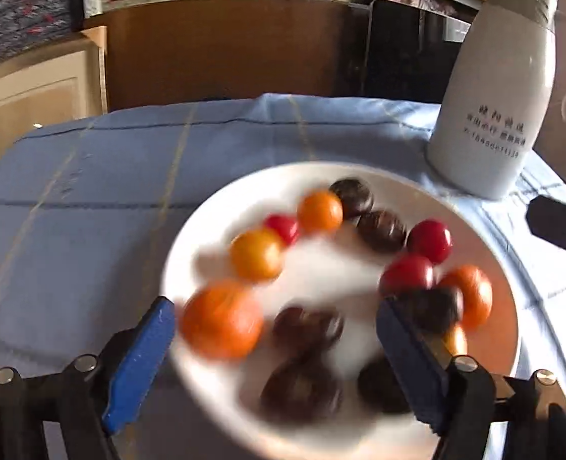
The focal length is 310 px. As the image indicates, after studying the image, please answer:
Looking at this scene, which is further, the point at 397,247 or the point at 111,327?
the point at 397,247

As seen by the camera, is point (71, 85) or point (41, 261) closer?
point (41, 261)

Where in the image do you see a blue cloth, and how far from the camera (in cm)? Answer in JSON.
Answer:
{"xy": [52, 242], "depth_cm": 23.3}

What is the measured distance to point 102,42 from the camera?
72.0cm

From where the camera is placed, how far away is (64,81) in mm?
739

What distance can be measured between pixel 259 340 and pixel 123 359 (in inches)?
4.87

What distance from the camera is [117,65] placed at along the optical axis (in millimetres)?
803

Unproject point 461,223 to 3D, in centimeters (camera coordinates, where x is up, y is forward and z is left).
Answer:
(0.5, 24.9, -16.2)

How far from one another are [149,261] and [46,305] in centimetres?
9.8

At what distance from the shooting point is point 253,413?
0.138 m

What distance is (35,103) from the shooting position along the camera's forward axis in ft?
2.409

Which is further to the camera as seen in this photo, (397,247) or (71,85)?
(71,85)

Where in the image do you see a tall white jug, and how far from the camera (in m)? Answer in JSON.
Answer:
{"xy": [496, 101], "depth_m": 0.263}

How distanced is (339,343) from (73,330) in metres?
0.190

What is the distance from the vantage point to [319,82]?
99.0 cm

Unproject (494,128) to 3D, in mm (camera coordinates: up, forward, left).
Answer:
(113, 279, -241)

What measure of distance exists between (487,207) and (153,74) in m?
0.984

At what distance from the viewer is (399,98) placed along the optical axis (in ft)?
3.261

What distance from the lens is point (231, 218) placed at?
0.787 feet

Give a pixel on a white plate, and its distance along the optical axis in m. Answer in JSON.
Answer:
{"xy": [330, 449], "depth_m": 0.128}
